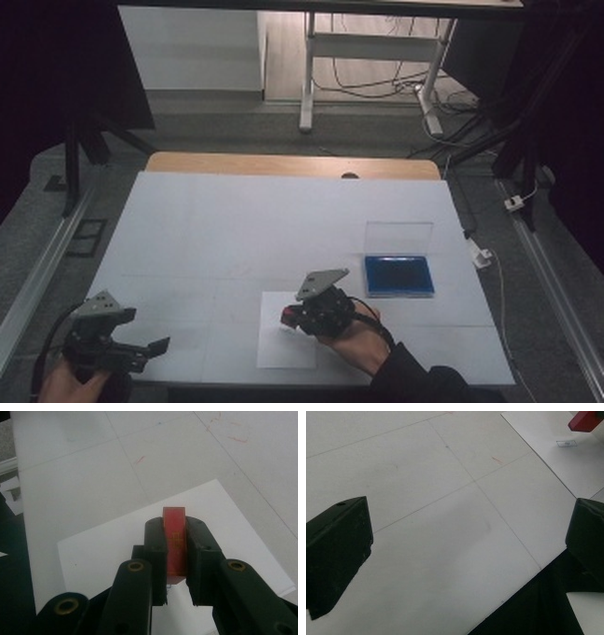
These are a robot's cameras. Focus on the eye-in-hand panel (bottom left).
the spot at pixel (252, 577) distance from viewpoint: 2.5 in
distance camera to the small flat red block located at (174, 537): 3.8 in
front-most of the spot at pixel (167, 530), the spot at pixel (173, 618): the spot at pixel (167, 530)
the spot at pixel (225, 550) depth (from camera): 6.0 in
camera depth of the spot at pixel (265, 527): 6.2 in
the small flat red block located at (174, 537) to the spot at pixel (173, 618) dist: 2.7 in
